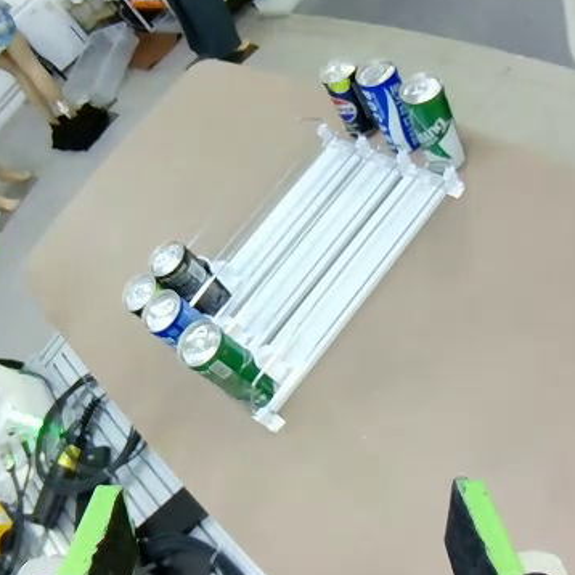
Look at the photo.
Q: Can I get the width of the green can at 207,349?
A: 4.8 cm or so.
